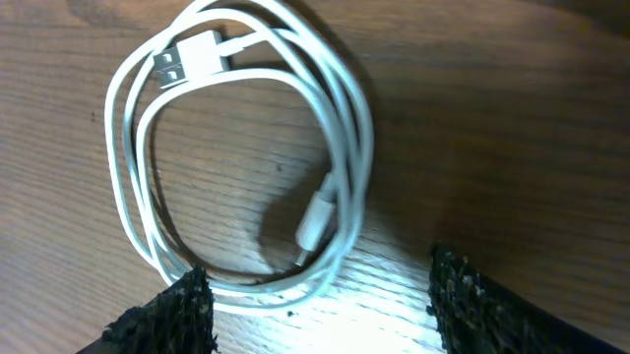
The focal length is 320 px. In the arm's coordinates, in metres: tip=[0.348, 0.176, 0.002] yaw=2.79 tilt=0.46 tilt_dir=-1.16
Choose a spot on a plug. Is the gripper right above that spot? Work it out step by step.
Plug: pixel (191, 60)
Spot straight below the gripper: (323, 276)
Offset right in the picture: about -0.047 m
Offset up in the picture: about 0.072 m
Picture right, in the arm's axes = (cos(yaw), sin(yaw)) = (cos(2.79), sin(2.79)) = (-0.939, 0.344)
Picture up, in the arm's axes = (-sin(yaw), cos(yaw)) = (-0.344, -0.939)
Move = offset right * picture right + offset up * picture up = -0.047 * (-0.939, 0.344) + 0.072 * (-0.344, -0.939) = (0.019, -0.084) m
Target = tip + move = (0.348, 0.176) + (0.019, -0.084) = (0.367, 0.092) m
Length of the move = sqrt(0.019^2 + (-0.084)^2) = 0.086 m
Lined up (within 0.02 m)? 0.086 >= 0.02, so no
